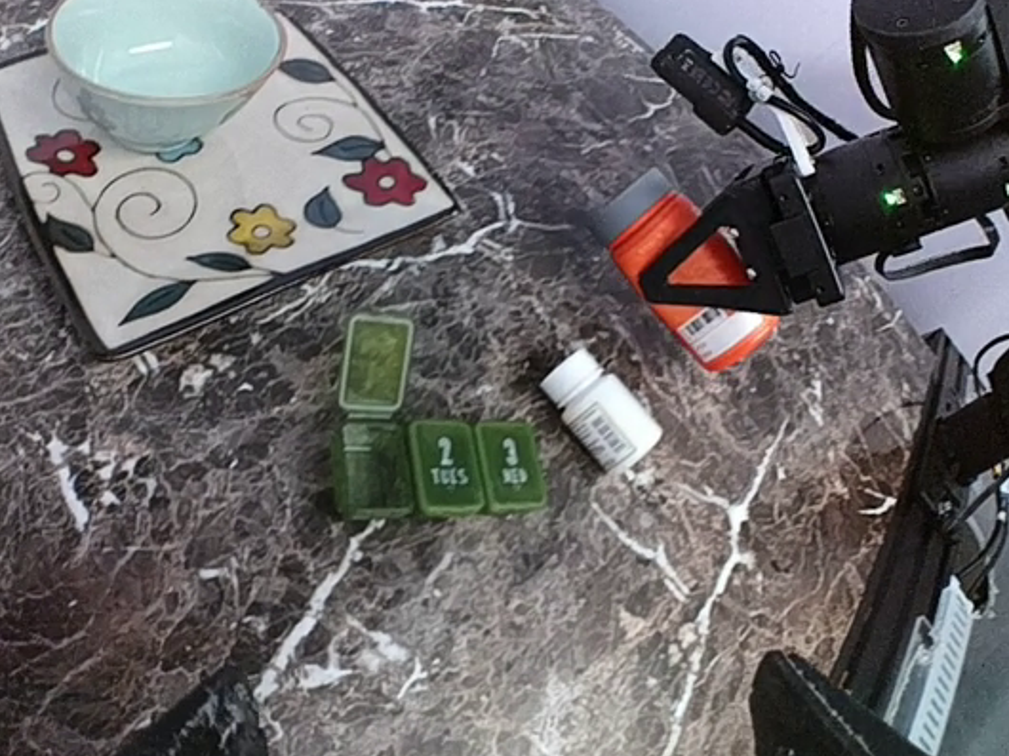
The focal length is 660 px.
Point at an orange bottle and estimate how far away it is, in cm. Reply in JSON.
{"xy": [648, 216], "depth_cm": 33.4}
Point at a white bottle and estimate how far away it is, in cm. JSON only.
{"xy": [604, 416], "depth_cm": 30.3}
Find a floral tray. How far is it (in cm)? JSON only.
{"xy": [164, 240], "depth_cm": 27.0}
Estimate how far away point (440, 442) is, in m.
0.264
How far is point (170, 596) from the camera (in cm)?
20.7
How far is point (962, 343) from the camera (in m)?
0.641
